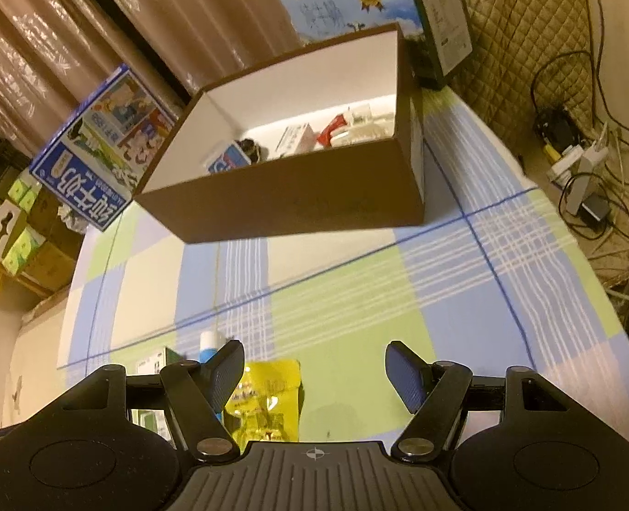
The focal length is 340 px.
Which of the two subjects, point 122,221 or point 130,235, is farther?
point 122,221

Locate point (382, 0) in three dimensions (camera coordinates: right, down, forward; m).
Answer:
(0.089, -0.336, 0.354)

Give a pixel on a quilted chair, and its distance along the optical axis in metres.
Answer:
[522,17], 0.469 metres

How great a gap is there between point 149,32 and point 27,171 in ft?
2.75

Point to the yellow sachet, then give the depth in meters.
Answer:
[267, 400], 0.293 meters

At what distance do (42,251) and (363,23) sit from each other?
4.421 ft

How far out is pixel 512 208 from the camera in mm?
304

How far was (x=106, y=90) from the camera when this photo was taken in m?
0.50

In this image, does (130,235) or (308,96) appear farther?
(130,235)

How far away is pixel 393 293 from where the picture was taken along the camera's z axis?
317 mm

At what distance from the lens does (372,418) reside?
0.26m

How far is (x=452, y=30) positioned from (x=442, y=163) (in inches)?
8.82

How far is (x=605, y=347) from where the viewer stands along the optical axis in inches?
7.72

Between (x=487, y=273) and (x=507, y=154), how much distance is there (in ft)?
0.51

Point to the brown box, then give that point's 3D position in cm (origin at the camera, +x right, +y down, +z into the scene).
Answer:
(297, 205), at (-1.7, -5.2, 35.2)

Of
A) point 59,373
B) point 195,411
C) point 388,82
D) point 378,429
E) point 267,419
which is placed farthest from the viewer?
point 59,373

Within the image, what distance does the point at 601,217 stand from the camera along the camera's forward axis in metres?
0.49

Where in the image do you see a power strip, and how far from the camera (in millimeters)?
[580, 183], 499 millimeters

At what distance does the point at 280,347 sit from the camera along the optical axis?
1.108 ft

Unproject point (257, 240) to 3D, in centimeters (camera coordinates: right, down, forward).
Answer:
(-7.2, -1.9, 43.1)

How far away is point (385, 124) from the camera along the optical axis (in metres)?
0.40
